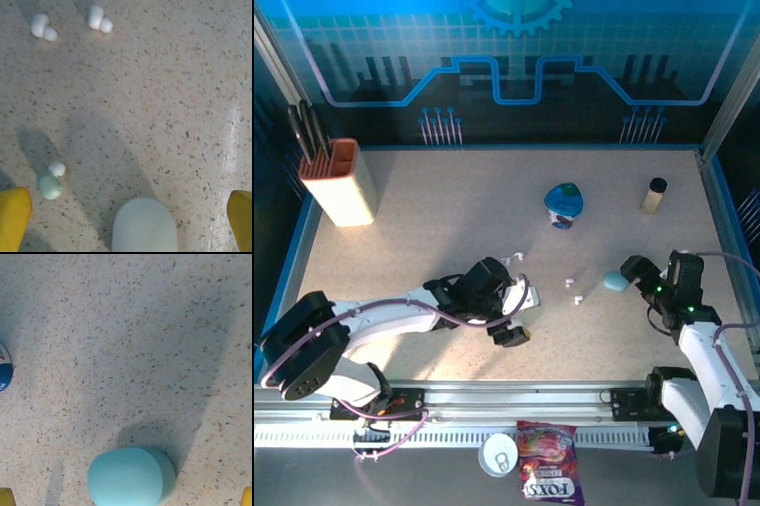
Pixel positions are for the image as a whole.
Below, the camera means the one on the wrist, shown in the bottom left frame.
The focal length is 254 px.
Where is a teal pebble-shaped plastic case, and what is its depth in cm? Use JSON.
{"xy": [131, 480], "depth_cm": 15.3}
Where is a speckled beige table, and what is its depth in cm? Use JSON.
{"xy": [187, 346], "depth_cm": 16.8}
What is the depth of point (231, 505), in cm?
14.2
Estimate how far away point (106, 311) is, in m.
0.21
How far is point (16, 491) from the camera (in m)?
0.27
